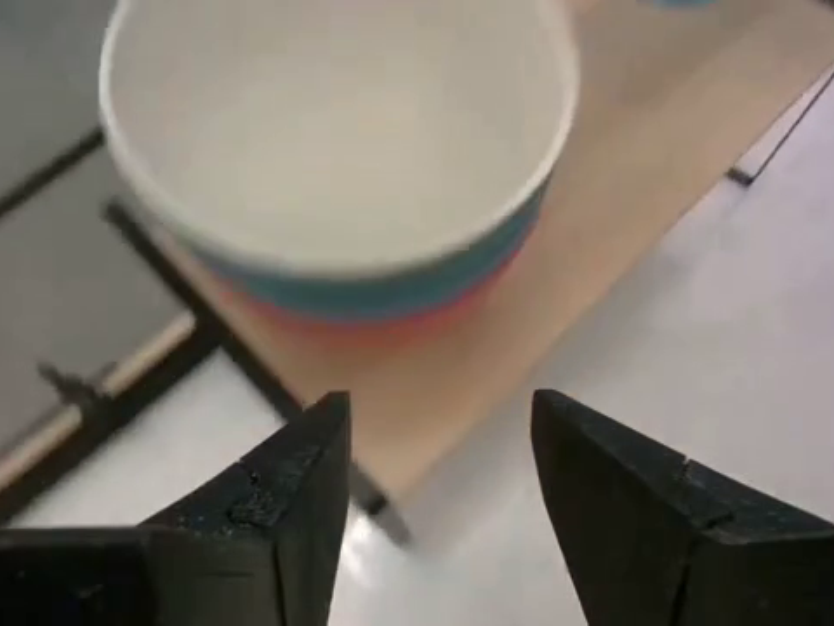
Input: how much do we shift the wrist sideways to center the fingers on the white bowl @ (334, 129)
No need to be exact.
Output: left: 3 cm
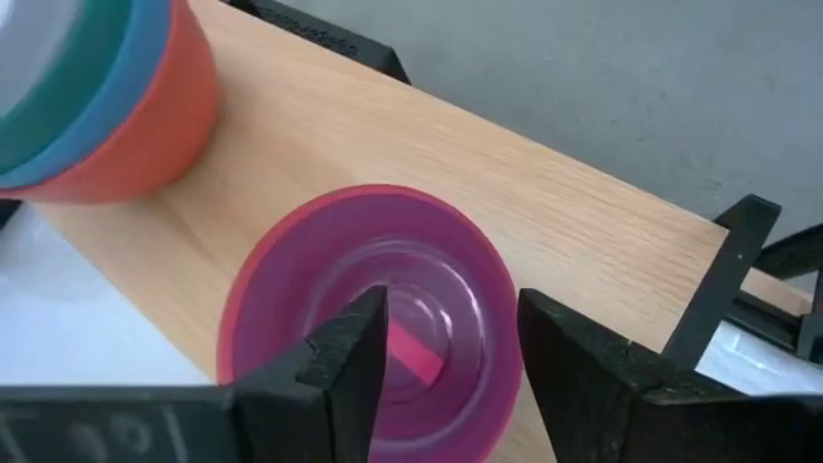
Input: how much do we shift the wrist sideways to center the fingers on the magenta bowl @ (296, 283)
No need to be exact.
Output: left: 6 cm
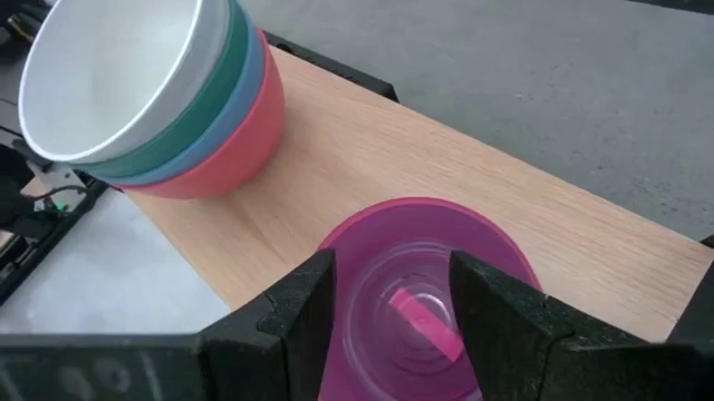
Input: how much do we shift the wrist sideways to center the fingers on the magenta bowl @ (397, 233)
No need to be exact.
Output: right: 1 cm
